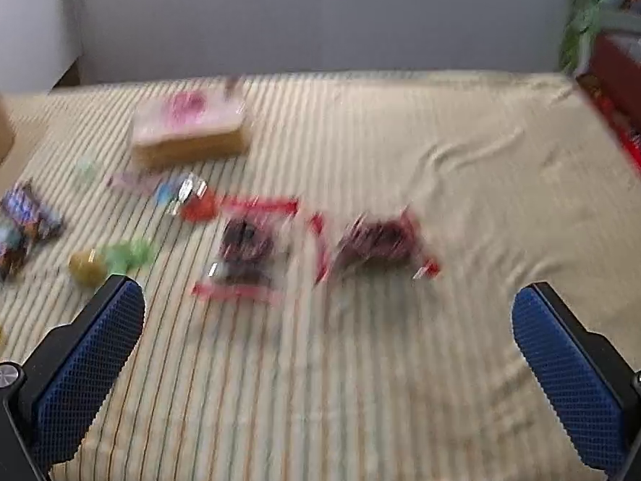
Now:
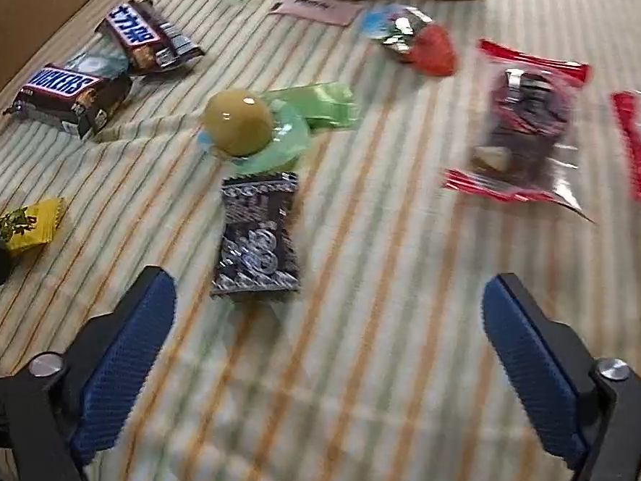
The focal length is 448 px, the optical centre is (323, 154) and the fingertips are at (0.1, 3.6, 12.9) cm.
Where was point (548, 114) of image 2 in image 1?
[249, 245]
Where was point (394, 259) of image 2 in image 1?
[171, 338]
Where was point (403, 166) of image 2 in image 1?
[179, 283]
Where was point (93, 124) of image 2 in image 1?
[7, 275]
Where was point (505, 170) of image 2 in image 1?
[226, 280]
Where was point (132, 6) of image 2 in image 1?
[19, 193]
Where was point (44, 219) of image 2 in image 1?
out of view
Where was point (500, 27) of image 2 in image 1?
[254, 175]
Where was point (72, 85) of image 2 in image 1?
out of view
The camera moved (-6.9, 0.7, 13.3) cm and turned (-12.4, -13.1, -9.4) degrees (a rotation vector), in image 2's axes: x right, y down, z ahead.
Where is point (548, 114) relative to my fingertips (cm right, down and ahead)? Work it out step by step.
In image 1: (249, 245)
Lens distortion: too large to triangulate
Estimated depth ≈ 15.1 cm
Right of the camera ≈ 8.3 cm
Down from the camera ≈ -1.5 cm
From the fingertips = (right, down, depth) − fingertips = (8.3, -1.5, 15.1) − (0.1, 3.6, 12.9) = (8.2, -5.1, 2.2) cm
Is that point where the fingertips would close? no
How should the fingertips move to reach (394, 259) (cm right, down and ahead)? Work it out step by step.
In image 1: (171, 338)
Lens distortion: too large to triangulate
Estimated depth ≈ 14.6 cm
Right of the camera = (x − centre x) × depth / focal length = (394 − 323) × 14.6 / 448 = 2.3 cm
Down from the camera = (y − centre y) × depth / focal length = (259 − 154) × 14.6 / 448 = 3.4 cm
From the fingertips = (right, down, depth) − fingertips = (2.3, 3.4, 14.6) − (0.1, 3.6, 12.9) = (2.2, -0.2, 1.7) cm
Is that point where the fingertips would close? no
